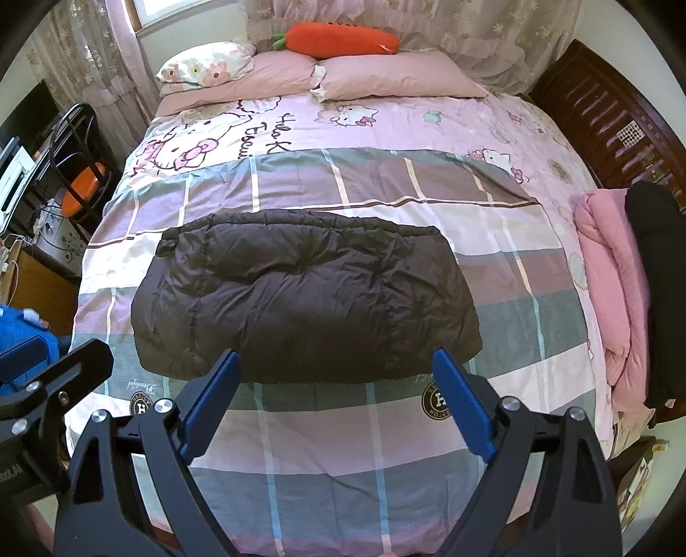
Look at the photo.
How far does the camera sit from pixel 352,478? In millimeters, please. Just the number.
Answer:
392
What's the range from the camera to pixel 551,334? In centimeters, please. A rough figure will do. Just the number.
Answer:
47
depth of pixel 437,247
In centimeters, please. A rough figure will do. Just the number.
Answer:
44
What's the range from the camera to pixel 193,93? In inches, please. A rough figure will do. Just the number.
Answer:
29
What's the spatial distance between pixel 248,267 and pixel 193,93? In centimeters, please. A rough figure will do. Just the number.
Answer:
93
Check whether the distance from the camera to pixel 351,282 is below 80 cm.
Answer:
yes
